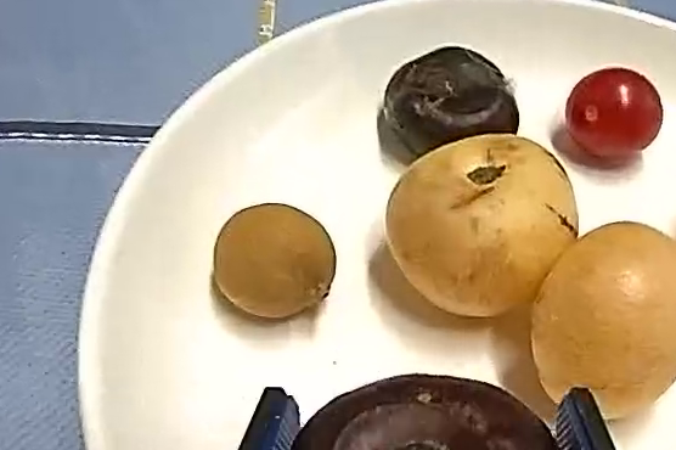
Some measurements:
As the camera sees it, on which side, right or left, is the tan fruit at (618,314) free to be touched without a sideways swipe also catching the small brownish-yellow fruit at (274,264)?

Right

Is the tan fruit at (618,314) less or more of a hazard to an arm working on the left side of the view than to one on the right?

Less

